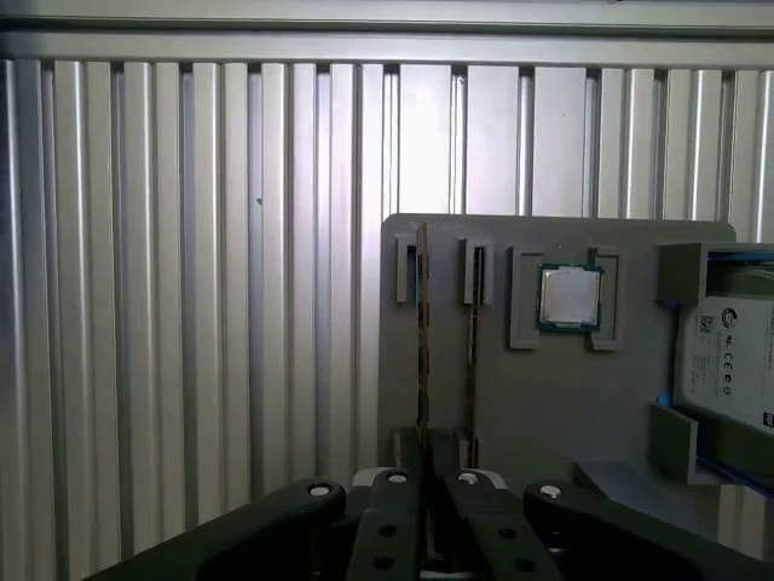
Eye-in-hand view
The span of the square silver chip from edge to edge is three centimetres.
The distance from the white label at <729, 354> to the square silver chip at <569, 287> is eight centimetres.
